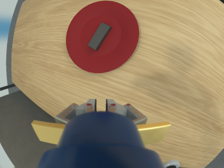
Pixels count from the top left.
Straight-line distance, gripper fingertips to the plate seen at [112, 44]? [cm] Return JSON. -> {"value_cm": 19.6}
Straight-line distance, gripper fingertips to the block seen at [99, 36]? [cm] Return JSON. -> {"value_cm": 20.3}
